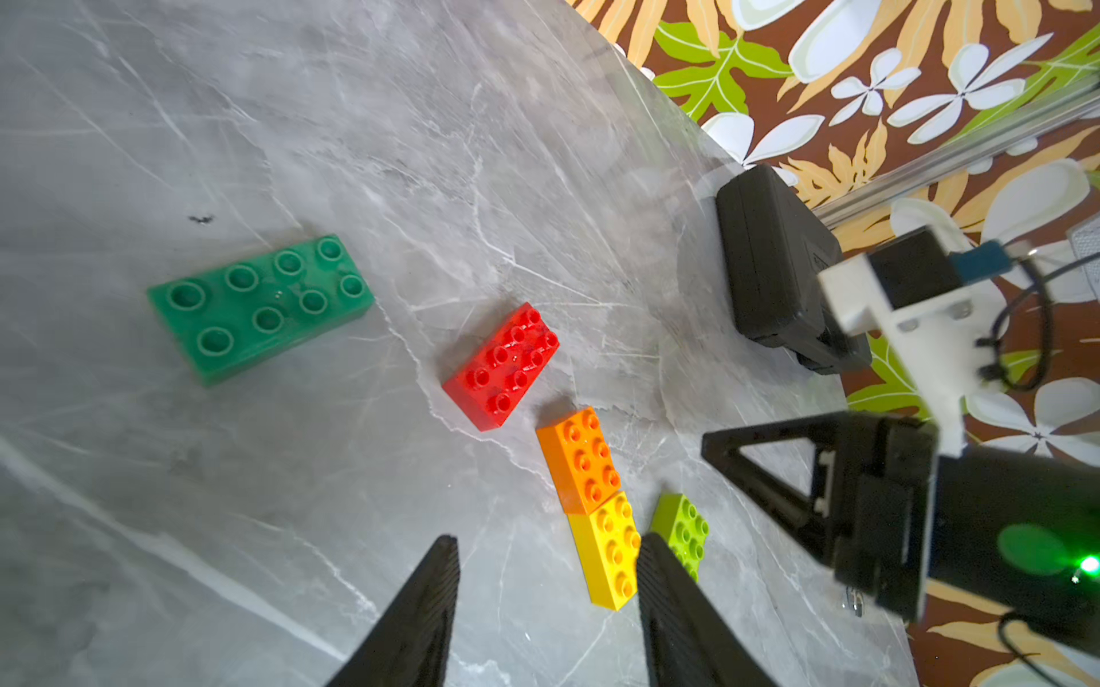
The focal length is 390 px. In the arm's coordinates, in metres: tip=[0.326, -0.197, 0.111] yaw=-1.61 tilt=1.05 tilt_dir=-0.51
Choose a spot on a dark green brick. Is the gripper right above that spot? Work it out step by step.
Dark green brick: pixel (258, 306)
Where the gripper would land: (403, 541)
Offset right in the picture ≈ -0.072 m
Offset up in the picture ≈ 0.075 m
Picture right, in the arm's axes = (cos(yaw), sin(yaw)) = (cos(-1.61), sin(-1.61)) = (-0.039, -0.999)
Picture up, in the arm's axes = (-sin(yaw), cos(yaw)) = (0.999, -0.039)
Move = offset right · picture right + offset up · picture up = -0.072 · (-0.039, -0.999) + 0.075 · (0.999, -0.039) = (0.078, 0.069) m
Goal = tip + move = (0.326, -0.197) + (0.078, 0.069) = (0.404, -0.128) m
Length of the move = √(0.078² + 0.069²) = 0.104 m
Lined up (within 0.02 m)? 0.104 ≥ 0.02, so no
